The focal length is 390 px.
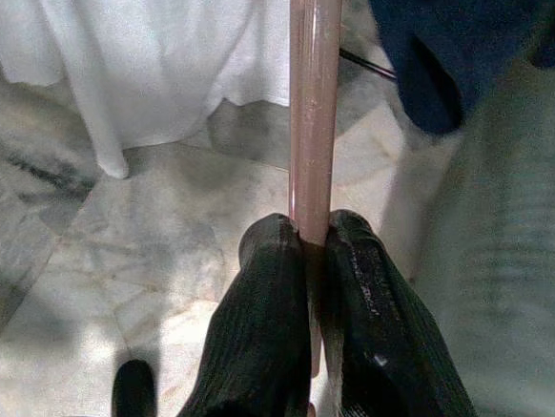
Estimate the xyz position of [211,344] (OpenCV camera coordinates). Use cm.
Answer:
(-1.1, 2.2, 6.2)

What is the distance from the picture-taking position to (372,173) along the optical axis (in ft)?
2.85

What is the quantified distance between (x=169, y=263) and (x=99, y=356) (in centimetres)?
18.9

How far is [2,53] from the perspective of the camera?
1.464ft

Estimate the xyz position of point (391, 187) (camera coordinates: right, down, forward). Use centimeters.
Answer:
(25.7, -4.8, 86.6)

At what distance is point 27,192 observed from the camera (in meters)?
0.71

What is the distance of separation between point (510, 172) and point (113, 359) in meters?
0.67

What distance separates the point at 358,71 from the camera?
94.8 cm

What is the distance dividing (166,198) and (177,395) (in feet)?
1.17

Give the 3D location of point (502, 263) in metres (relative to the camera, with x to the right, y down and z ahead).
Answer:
(0.252, 0.062, 0.431)

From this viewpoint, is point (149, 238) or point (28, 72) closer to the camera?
point (28, 72)

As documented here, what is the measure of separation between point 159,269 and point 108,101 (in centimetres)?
30.7

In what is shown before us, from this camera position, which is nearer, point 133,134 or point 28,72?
point 28,72

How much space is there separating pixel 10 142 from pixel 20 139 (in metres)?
0.02

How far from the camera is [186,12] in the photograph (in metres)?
0.55

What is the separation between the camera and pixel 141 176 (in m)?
0.76

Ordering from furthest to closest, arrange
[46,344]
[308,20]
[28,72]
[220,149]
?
1. [220,149]
2. [46,344]
3. [28,72]
4. [308,20]

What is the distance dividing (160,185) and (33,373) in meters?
0.38

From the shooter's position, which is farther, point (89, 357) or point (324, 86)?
point (89, 357)

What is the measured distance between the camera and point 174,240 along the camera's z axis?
73.1 cm

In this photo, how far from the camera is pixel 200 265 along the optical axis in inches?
28.55

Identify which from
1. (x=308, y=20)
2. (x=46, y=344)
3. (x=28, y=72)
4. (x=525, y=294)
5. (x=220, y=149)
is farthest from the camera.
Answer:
(x=220, y=149)

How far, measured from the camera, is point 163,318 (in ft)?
2.24
